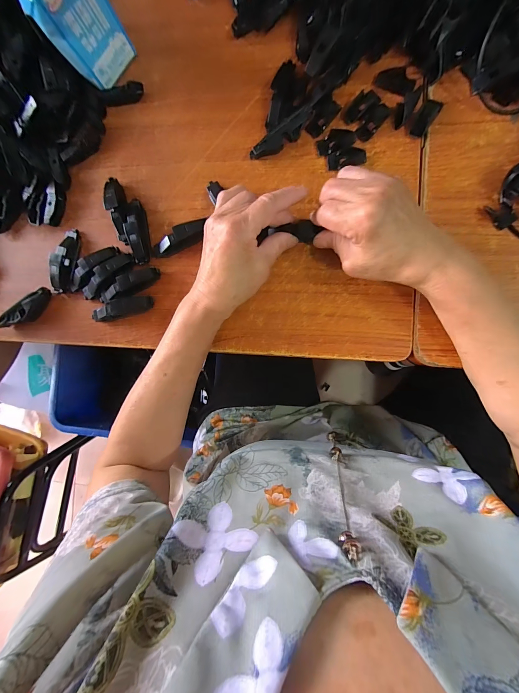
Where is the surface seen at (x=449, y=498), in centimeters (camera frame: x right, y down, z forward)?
(14.3, 11.4, 21.8)

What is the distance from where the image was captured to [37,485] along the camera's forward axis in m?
0.677

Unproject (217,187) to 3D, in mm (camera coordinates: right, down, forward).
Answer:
(-49, -187, 343)

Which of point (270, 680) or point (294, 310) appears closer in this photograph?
point (270, 680)

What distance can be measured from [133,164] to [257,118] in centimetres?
16.3

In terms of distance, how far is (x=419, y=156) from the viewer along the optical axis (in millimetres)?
318

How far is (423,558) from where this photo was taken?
0.558 ft

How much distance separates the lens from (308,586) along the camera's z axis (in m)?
0.154

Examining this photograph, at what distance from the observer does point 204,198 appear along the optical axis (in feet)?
1.148

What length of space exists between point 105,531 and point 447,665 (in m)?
0.223

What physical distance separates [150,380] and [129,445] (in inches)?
2.76

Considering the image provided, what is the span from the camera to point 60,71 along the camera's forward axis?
0.348 metres

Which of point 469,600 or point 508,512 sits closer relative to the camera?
point 469,600

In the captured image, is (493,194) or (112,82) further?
(112,82)

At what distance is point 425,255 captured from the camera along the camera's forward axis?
0.802ft

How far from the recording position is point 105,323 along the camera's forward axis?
364 mm

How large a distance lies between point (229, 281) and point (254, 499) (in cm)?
19.4

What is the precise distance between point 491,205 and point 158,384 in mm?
398

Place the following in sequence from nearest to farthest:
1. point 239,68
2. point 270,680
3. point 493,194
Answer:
point 270,680
point 493,194
point 239,68

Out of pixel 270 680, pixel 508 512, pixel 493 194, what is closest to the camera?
pixel 270 680

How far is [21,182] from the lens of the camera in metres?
0.366

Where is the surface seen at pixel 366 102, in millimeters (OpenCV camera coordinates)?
(118, -267, 319)

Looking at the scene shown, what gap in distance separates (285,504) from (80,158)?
465 millimetres
